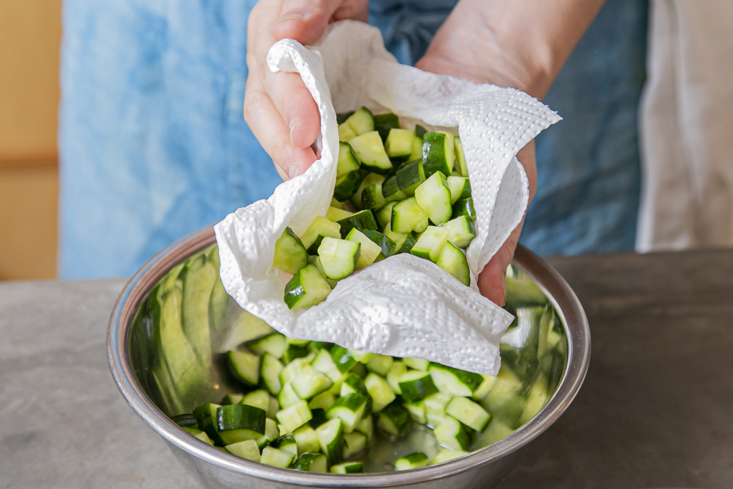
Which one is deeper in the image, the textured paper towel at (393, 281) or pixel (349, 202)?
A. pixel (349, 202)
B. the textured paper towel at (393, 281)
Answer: A
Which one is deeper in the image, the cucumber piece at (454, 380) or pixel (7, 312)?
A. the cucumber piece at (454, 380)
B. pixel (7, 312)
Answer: B
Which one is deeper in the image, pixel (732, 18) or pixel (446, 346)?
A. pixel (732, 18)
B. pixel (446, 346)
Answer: A
